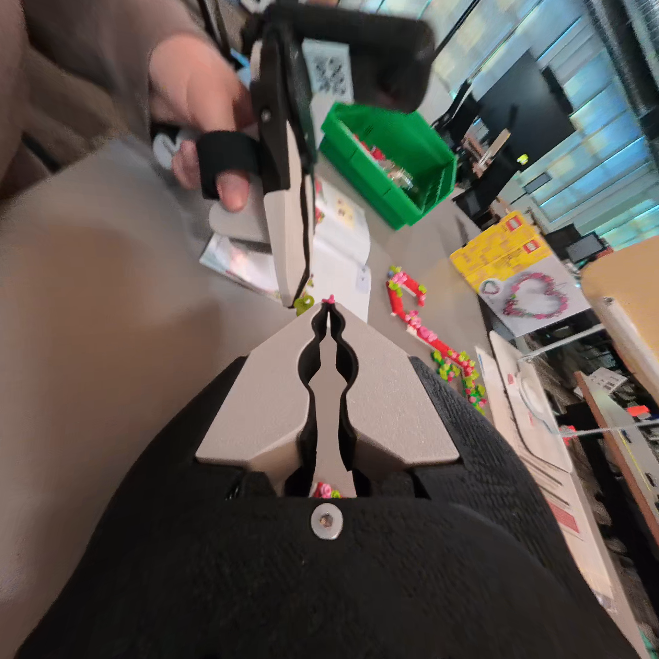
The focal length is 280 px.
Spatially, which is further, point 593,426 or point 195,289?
point 593,426

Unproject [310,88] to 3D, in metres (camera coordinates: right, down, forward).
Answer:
(-0.014, -0.172, 0.197)

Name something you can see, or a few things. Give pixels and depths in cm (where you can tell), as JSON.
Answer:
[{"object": "yellow set box", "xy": [513, 264], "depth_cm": 53.8}, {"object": "green bin", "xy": [388, 164]}]

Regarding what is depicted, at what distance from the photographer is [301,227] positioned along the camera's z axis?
0.557ft

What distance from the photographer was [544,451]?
426 mm

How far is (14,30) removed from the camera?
0.13 meters

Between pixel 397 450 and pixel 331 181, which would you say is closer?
pixel 397 450

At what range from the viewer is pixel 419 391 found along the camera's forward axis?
82 millimetres

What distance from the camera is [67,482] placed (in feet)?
0.40

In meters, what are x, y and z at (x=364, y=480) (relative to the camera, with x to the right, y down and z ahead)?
(0.027, 0.115, 0.211)

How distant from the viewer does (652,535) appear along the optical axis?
3.659 ft

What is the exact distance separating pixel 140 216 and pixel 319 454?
0.21 metres

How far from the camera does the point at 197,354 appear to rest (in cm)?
18.0

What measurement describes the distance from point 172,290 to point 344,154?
0.36 m

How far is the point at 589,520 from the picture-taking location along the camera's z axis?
419mm

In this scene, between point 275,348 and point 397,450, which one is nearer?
point 397,450

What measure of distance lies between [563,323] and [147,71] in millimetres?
5288

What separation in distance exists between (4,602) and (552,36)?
26.393ft
